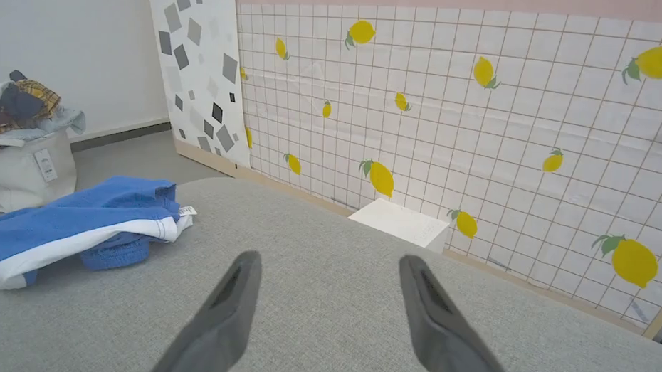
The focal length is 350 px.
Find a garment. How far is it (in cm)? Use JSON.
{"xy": [76, 228], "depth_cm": 34.1}
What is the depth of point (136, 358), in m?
0.274
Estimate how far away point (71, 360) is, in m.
0.273
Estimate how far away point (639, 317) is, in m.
0.696
